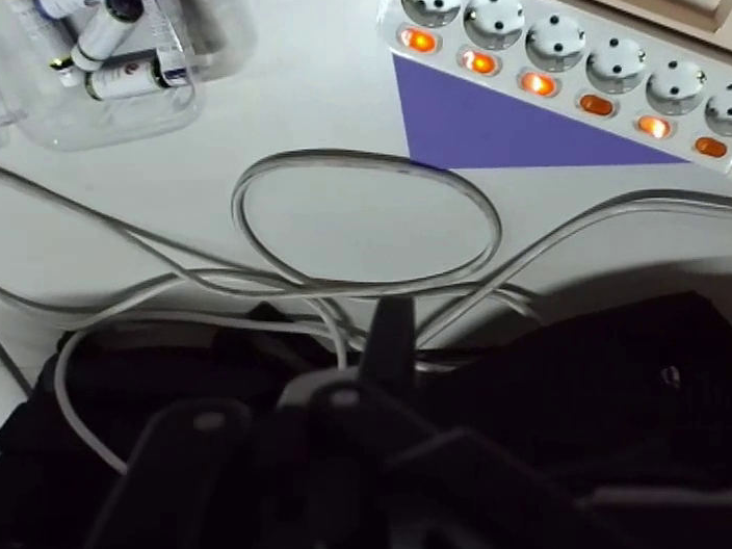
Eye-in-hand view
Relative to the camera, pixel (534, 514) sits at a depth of 3.3 inches.
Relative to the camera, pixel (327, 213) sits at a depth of 25.6 inches.
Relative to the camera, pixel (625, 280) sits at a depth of 24.3 inches.
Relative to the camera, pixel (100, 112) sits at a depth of 24.7 inches.
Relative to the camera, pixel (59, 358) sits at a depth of 30.5 inches.
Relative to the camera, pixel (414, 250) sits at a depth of 25.6 inches.
